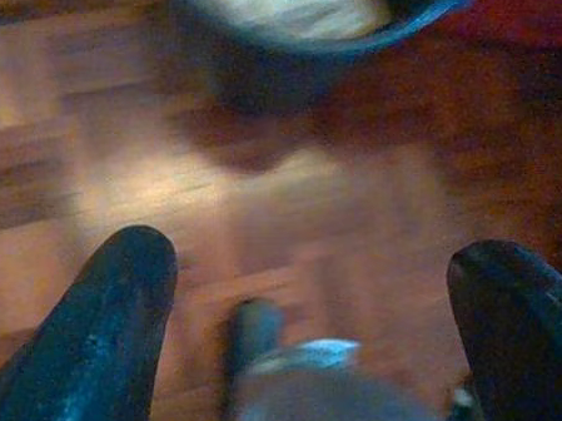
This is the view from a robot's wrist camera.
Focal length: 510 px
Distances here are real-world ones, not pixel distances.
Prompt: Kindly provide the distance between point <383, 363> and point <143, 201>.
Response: 37.8 centimeters

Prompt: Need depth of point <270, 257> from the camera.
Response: 65.4 centimeters

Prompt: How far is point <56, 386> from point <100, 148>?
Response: 61.6 centimeters

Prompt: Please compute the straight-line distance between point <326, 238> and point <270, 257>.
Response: 7.7 centimeters

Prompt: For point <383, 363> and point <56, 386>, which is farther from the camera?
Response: Point <383, 363>

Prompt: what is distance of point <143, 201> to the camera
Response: 64.1 centimeters

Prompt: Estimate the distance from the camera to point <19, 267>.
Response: 60.3 centimeters

